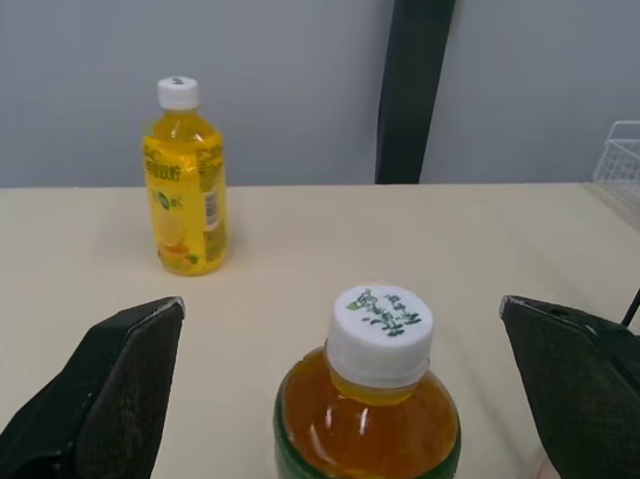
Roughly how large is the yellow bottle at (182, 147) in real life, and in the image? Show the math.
Actual size ≈ 15.5 cm
Edges: (177, 76), (193, 274)
Size in the image = √((193 - 177)² + (274 - 76)²) = 199 px
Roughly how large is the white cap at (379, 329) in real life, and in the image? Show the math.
Actual size ≈ 3.1 cm
Edges: (373, 386), (385, 286)
Size in the image = √((385 - 373)² + (386 - 286)²) = 101 px
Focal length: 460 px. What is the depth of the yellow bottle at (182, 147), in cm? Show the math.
Depth = focal length × actual size / size in the image = 460 × 15.5 / 199 = 35.8 cm
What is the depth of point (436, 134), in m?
0.745
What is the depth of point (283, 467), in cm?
14.9
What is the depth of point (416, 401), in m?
0.140
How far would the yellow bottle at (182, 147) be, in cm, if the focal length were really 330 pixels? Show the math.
Depth = focal length × actual size / size in the image = 330 × 15.5 / 199 = 25.7 cm
